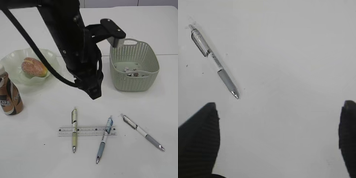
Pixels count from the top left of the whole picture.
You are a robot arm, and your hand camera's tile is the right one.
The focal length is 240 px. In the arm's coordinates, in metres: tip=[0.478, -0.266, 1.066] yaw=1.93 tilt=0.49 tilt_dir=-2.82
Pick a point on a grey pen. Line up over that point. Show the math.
Grey pen: pixel (214, 63)
Spot straight below the gripper: (272, 83)
Error right in the picture ≈ -0.096 m
Error up in the picture ≈ 0.036 m
Picture right, in the arm's axes = (cos(yaw), sin(yaw)) = (cos(1.93), sin(1.93)) = (-0.352, 0.936)
Picture up, in the arm's axes = (-sin(yaw), cos(yaw)) = (-0.936, -0.352)
Move = error right × picture right + error up × picture up = -0.096 × (-0.352, 0.936) + 0.036 × (-0.936, -0.352) = (0.000, -0.103) m
New position = tip + move = (0.478, -0.266) + (0.000, -0.103) = (0.478, -0.369) m
Length of the move = √(0.000² + (-0.103)²) = 0.103 m
Lined up before the move (within 0.02 m)? 0.103 ≥ 0.02, so no
